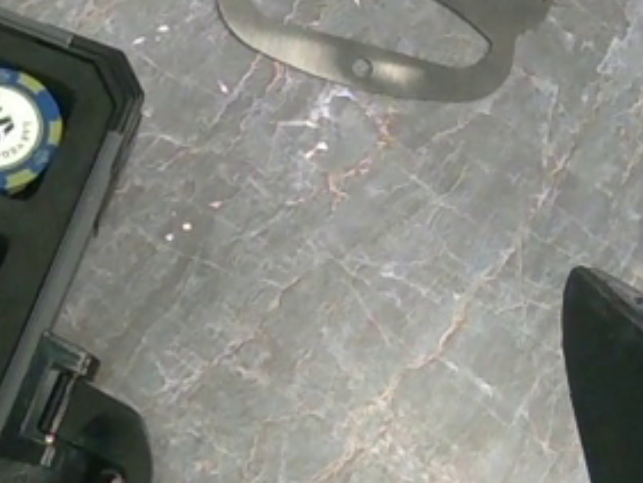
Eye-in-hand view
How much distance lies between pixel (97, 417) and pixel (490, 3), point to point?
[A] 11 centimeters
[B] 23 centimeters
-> B
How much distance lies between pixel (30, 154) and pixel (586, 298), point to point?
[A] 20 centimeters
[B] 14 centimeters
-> A
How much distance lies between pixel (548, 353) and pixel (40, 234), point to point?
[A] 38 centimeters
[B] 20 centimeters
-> B
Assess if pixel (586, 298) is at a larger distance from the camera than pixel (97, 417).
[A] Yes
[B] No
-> B
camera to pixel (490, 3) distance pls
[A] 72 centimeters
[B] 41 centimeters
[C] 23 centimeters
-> B
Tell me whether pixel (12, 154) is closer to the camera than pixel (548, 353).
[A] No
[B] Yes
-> B
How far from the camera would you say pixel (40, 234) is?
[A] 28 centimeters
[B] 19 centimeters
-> A
